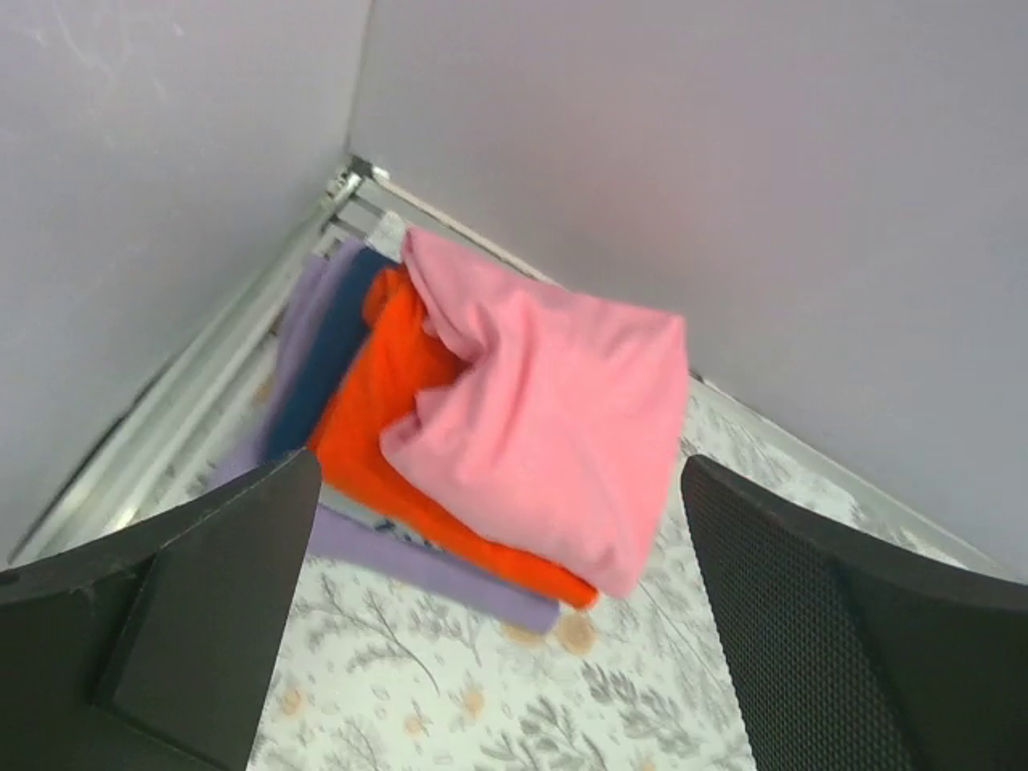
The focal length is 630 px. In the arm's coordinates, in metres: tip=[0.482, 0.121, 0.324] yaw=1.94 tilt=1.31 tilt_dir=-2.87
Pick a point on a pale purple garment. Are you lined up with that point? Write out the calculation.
Pale purple garment: pixel (338, 537)
Spot straight below the gripper: (332, 594)
Error right in the image ~ -0.003 m
Error up in the image ~ 0.033 m
Image right, in the arm's axes = (cos(yaw), sin(yaw)) = (cos(1.94), sin(1.94)) = (-0.361, 0.933)
Image up, in the arm's axes = (-sin(yaw), cos(yaw)) = (-0.933, -0.361)
Move = error right * image right + error up * image up = -0.003 * (-0.361, 0.933) + 0.033 * (-0.933, -0.361) = (-0.030, -0.015) m
Target = tip + move = (0.482, 0.121) + (-0.030, -0.015) = (0.452, 0.106) m
Length of the move = sqrt((-0.030)**2 + (-0.015)**2) = 0.034 m
Lined up (within 0.02 m)? 0.034 >= 0.02, so no
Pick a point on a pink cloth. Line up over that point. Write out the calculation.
Pink cloth: pixel (548, 448)
Spot straight below the gripper: (332, 594)
Error right in the image ~ 0.092 m
Error up in the image ~ 0.068 m
Image right, in the arm's axes = (cos(yaw), sin(yaw)) = (cos(1.94), sin(1.94)) = (-0.361, 0.933)
Image up, in the arm's axes = (-sin(yaw), cos(yaw)) = (-0.933, -0.361)
Move = error right * image right + error up * image up = 0.092 * (-0.361, 0.933) + 0.068 * (-0.933, -0.361) = (-0.097, 0.061) m
Target = tip + move = (0.482, 0.121) + (-0.097, 0.061) = (0.385, 0.182) m
Length of the move = sqrt((-0.097)**2 + 0.061**2) = 0.115 m
Lined up to begin with (within 0.02 m)? 0.115 >= 0.02, so no
